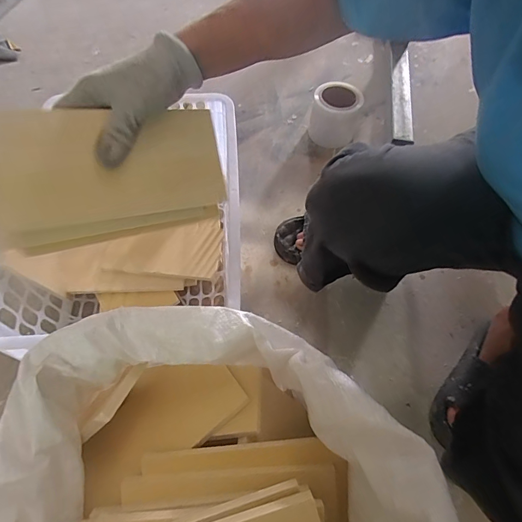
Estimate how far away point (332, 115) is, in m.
0.789
